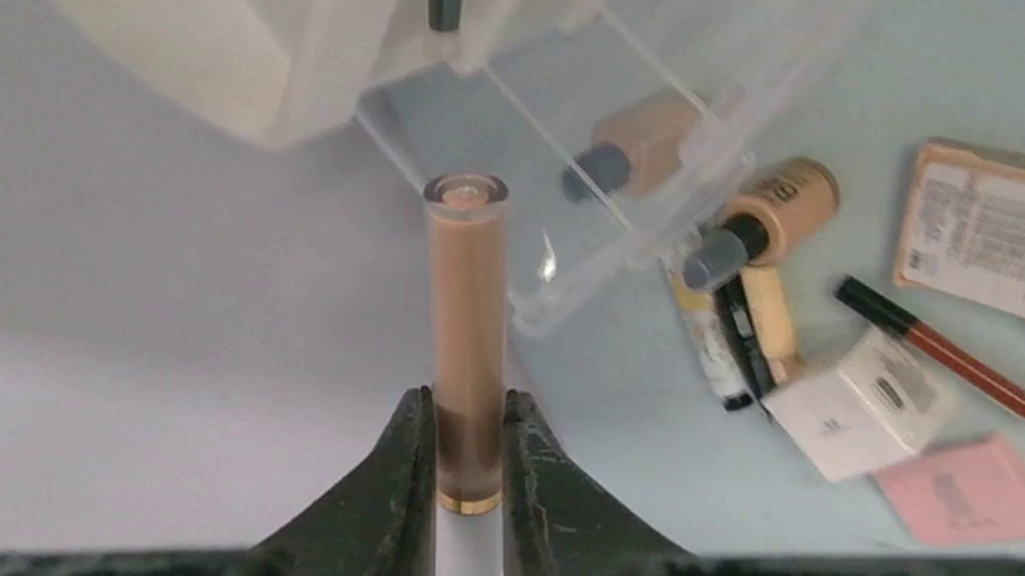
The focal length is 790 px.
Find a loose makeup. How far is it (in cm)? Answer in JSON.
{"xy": [835, 362], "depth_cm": 37.4}
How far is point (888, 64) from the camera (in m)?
0.330
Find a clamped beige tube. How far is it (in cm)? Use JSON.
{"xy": [465, 322], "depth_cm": 12.4}
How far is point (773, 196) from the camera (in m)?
0.357
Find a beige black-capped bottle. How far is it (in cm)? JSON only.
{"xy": [775, 214], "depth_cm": 35.0}
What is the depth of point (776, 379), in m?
0.440
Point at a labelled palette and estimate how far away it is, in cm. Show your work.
Position in the image: (998, 233)
Endpoints: (976, 303), (1021, 164)
Size in pixels = sqrt((1021 - 976)^2 + (303 - 164)^2) = 146 px
Real size ≈ 6.3 cm
Depth = focal length * real size / size in pixels = 790 * 6.3 / 146 = 34.1 cm
